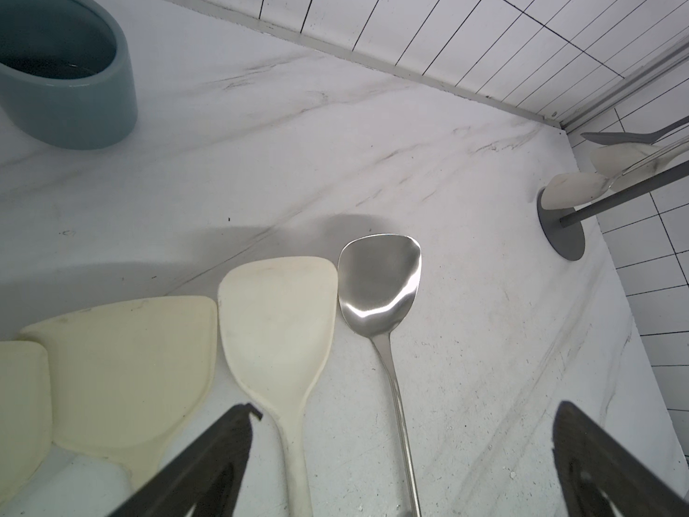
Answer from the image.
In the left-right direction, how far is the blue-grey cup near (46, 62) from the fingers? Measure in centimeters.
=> 24.3 centimetres left
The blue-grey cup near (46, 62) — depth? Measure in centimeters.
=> 22.3 centimetres
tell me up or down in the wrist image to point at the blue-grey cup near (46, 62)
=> Up
